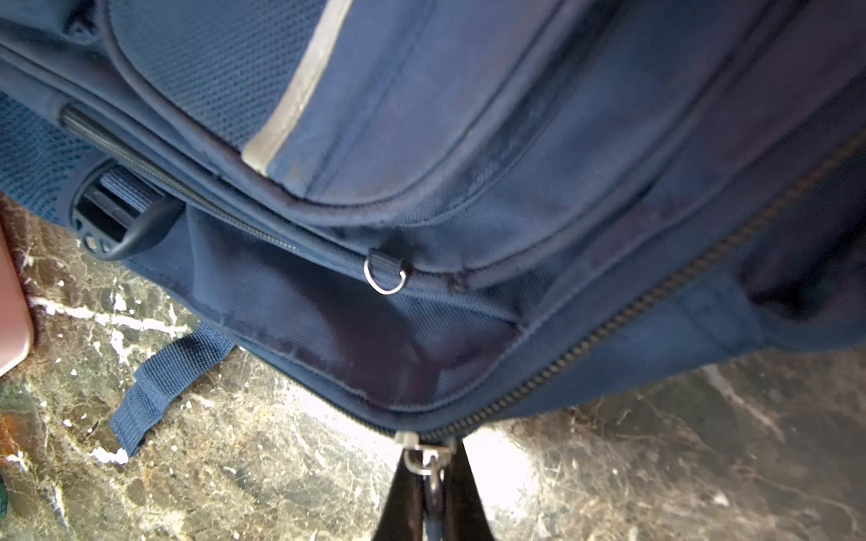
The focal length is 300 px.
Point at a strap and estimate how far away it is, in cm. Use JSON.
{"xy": [194, 354], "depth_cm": 15.7}
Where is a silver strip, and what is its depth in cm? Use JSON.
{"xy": [263, 147], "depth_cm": 8.5}
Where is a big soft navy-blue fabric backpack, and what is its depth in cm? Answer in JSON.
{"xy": [494, 209], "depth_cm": 8.0}
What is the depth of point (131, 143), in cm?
10.0
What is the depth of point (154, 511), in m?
0.179
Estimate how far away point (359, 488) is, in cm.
13.9
